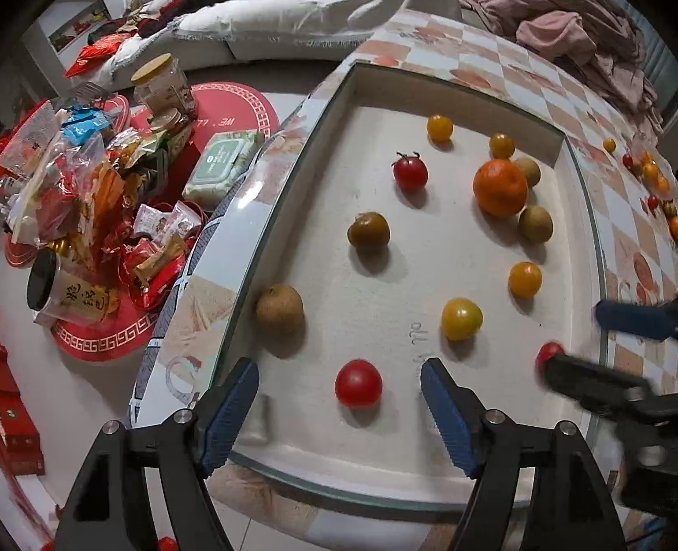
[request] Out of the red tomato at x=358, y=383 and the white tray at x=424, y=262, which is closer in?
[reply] The red tomato
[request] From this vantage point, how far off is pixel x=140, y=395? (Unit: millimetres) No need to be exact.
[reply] 132 mm
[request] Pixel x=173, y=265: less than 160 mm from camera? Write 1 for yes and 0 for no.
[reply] 0
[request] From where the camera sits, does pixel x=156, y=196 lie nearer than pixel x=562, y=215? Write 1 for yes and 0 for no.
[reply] 0
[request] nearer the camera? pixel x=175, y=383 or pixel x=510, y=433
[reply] Pixel x=510, y=433
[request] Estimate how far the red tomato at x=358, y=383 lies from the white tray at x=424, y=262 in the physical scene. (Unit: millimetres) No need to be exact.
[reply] 79 mm
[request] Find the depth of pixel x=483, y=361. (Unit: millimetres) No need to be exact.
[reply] 131 mm
